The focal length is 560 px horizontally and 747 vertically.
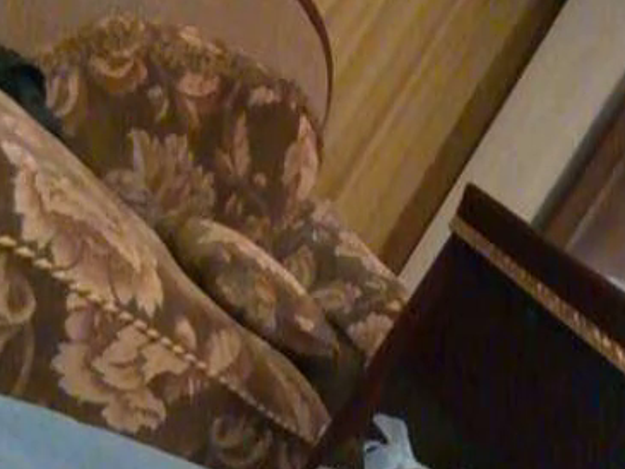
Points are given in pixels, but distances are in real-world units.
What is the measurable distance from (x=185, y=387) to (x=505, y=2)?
9.499 ft

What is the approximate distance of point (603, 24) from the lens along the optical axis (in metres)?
2.563

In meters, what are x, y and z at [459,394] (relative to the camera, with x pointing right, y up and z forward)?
(0.153, -0.125, 0.567)

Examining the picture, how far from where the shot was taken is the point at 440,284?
2.055 ft

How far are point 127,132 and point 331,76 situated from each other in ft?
3.080

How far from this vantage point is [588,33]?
102.25 inches

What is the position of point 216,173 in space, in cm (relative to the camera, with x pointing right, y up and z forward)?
(-25.5, 12.1, 150.8)

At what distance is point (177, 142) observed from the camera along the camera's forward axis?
1413 mm

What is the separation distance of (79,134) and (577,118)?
2.084m

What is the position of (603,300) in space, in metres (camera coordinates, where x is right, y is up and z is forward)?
(0.265, -0.045, 0.494)

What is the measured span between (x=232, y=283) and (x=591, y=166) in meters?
1.812

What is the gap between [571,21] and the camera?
2.679 metres

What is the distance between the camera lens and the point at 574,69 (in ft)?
8.410

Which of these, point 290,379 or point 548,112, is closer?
point 290,379

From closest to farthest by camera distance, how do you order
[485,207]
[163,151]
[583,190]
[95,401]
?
[485,207] < [95,401] < [163,151] < [583,190]

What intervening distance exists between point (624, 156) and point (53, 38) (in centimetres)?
218.2

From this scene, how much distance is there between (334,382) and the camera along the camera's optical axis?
1.250 metres

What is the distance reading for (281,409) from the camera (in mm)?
1027

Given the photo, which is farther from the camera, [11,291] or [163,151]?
[163,151]

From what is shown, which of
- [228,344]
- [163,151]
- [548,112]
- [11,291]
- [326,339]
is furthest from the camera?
[548,112]

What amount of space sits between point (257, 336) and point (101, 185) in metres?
0.408

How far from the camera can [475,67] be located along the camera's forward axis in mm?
3215

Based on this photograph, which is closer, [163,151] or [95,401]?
[95,401]
